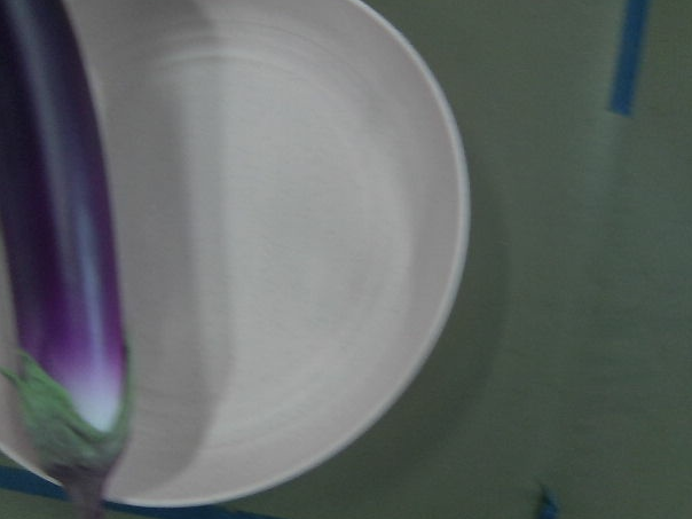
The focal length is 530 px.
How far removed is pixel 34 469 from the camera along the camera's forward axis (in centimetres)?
20.7

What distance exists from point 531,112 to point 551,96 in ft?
0.038

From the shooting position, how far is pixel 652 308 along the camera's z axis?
0.237m

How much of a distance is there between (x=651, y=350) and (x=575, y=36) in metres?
0.146

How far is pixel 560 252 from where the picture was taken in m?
0.239

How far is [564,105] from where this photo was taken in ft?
0.790

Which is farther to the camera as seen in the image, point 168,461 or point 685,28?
point 685,28

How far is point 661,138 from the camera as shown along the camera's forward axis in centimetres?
24.3

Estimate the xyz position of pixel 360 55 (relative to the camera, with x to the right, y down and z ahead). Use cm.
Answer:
(0.6, -8.9, 23.3)

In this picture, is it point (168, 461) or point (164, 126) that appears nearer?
point (168, 461)

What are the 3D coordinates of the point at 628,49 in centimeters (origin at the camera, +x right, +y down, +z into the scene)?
(13.0, -9.7, 24.6)

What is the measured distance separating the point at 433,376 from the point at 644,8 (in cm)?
19.6

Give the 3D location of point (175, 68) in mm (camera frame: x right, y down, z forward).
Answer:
(-80, -90, 254)

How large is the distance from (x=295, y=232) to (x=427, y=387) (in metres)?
0.092

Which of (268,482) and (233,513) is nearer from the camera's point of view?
(268,482)

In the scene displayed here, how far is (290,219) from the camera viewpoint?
0.242 m

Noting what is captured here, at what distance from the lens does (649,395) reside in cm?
23.4

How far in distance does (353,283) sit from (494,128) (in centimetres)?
9.6

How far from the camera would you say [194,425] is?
23.3 cm

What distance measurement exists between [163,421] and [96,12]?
0.185 metres

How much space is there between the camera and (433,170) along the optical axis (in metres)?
0.231
